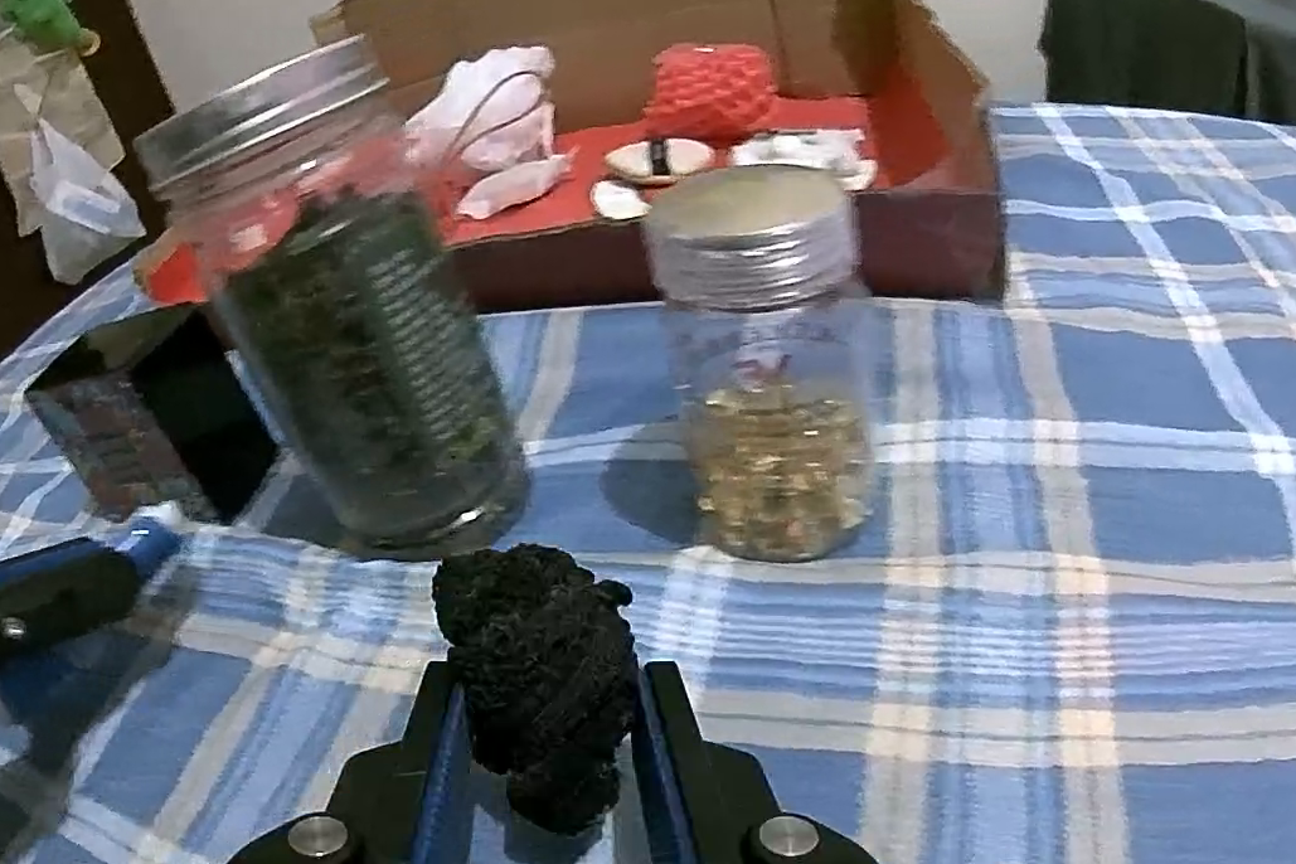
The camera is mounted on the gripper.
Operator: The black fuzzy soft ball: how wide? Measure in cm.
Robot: 2.4
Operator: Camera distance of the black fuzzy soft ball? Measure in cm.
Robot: 10.4
